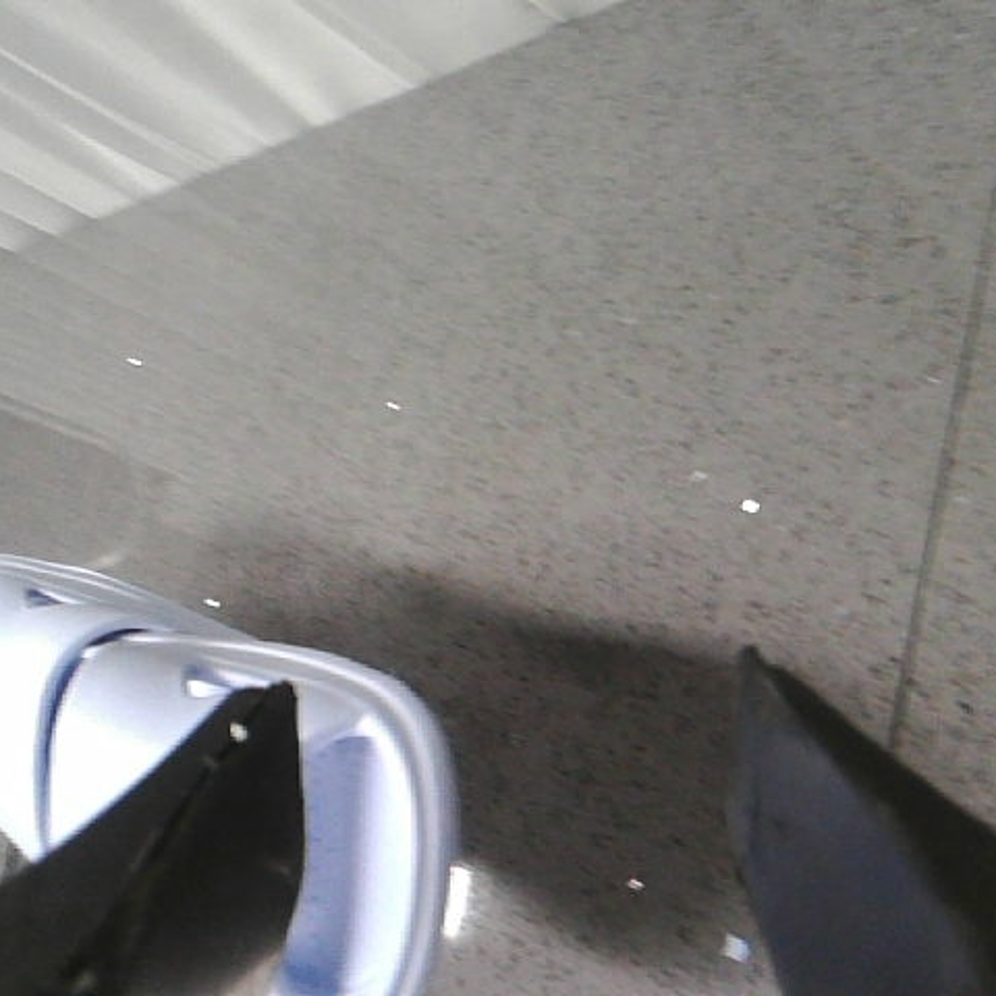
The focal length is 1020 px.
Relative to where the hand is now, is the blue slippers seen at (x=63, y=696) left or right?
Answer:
left
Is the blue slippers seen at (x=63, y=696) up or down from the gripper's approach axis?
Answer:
down
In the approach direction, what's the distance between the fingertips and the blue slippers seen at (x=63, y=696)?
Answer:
about 17.3 cm
